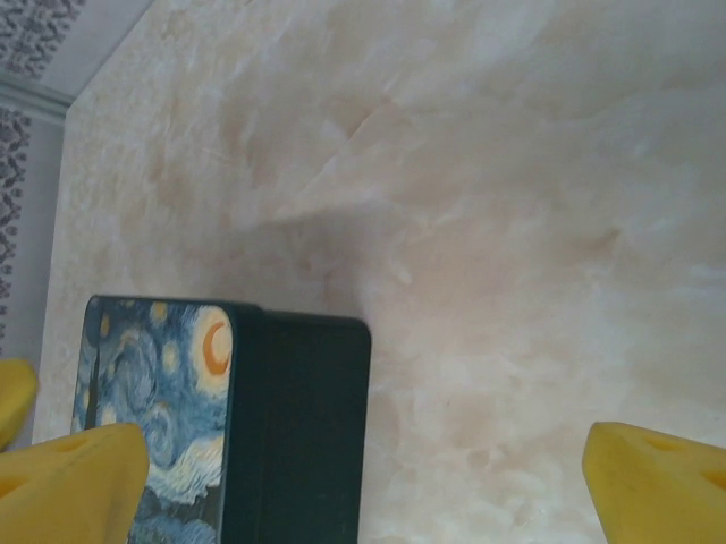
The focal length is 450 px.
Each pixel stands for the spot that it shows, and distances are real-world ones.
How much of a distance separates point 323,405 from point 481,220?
3.93 inches

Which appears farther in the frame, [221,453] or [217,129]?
[217,129]

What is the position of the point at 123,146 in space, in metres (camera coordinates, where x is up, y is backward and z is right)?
(0.143, -0.486, -0.264)

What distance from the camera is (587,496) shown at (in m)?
0.14

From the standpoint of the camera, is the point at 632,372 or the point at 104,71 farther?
the point at 104,71

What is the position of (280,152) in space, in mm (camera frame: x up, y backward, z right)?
(79, -283, -52)

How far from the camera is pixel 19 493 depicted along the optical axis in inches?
2.56

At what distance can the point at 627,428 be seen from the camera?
0.275ft

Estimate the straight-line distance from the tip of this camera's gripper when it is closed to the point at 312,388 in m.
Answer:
0.09

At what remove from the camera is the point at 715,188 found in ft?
0.43

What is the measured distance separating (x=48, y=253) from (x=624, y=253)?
0.78 meters

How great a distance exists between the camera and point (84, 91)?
2.053 ft

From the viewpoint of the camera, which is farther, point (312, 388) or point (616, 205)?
point (312, 388)

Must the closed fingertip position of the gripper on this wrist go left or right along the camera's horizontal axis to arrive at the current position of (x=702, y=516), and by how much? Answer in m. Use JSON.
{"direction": "right", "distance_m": 0.047}

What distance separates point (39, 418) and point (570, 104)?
70.8 cm

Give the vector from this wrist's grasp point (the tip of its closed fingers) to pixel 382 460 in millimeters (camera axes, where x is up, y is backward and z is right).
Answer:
(-48, -107, 8)

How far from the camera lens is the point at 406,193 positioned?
0.21 m

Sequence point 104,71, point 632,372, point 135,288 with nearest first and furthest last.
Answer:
point 632,372 → point 135,288 → point 104,71

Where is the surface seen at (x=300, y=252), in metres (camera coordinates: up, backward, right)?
(0.014, -0.258, -0.036)

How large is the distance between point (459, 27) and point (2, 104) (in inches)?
30.03

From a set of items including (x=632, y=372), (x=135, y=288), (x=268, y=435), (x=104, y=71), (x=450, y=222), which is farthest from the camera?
(x=104, y=71)

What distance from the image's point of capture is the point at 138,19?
0.51 meters

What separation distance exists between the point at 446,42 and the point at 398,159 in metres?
0.06

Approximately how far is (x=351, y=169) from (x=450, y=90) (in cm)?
6.5

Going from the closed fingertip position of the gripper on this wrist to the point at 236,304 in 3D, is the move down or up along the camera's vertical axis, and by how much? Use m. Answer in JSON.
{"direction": "up", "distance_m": 0.025}

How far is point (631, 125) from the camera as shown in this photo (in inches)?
5.82

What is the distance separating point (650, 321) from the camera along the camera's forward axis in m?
0.14
